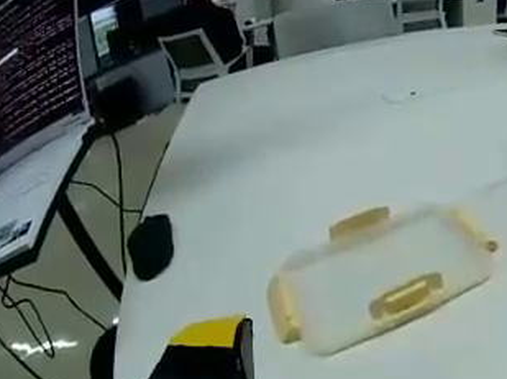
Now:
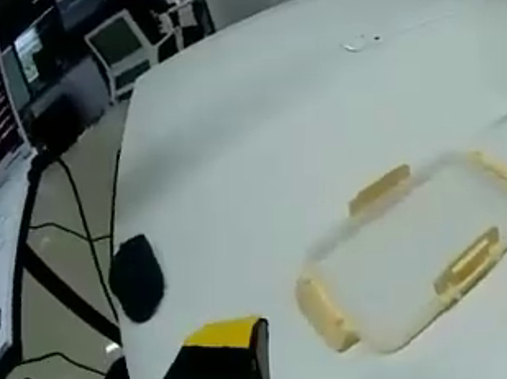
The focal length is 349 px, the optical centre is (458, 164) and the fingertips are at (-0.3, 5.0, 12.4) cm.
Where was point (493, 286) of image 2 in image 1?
[429, 324]
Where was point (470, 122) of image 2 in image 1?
[465, 180]
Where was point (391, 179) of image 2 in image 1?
[371, 216]
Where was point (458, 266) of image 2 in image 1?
[393, 297]
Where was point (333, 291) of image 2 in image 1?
[297, 296]
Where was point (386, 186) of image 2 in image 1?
[366, 221]
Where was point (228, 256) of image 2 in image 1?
[229, 249]
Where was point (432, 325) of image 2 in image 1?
[366, 343]
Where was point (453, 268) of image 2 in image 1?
[388, 297]
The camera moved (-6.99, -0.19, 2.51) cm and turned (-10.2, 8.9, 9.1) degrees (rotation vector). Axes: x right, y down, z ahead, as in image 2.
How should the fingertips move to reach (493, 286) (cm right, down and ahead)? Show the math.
Same point in image 1: (429, 324)
Lens distortion: large, but it mostly cancels out here
Without the rotation = (429, 324) rotated by (10.2, -8.9, -9.1) degrees = (397, 263)
Shift in x = 397 - 493 = -96 px
Pixels from centre = 397 - 458 = -61 px
Depth = (focal length * move right - pixels from centre * move ahead) / shift = (349 * (-6.99) - (-61) * 2.51) / (-96) = (-2439.51 - (-153.11)) / (-96) = -2286.4 / (-96) = 23.8 cm
Right of the camera ≈ 2.5 cm
Down from the camera ≈ 8.7 cm
From the fingertips = (right, down, depth) - fingertips = (2.5, 8.7, 23.8) - (-0.3, 5.0, 12.4) = (2.8, 3.7, 11.4) cm
Between the fingers? no
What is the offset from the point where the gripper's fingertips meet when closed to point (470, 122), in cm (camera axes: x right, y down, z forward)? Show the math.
Same point in image 1: (465, 180)
Lens distortion: small
Without the rotation = (465, 180) rotated by (10.2, -8.9, -9.1) degrees = (408, 121)
Shift in x = 408 - 470 = -62 px
Pixels from centre = 408 - 458 = -50 px
Depth = (focal length * move right - pixels from centre * move ahead) / shift = (349 * (-6.99) - (-50) * 2.51) / (-62) = (-2439.51 - (-125.5)) / (-62) = -2314.01 / (-62) = 37.3 cm
Right of the camera = (x - centre x) * depth / focal length = (470 - 458) * 37.3 / 349 = 1.3 cm
Down from the camera = (y - centre y) * depth / focal length = (122 - 164) * 37.3 / 349 = -4.5 cm
From the fingertips = (right, down, depth) - fingertips = (1.3, -4.5, 37.3) - (-0.3, 5.0, 12.4) = (1.6, -9.5, 24.9) cm
Between the fingers? no
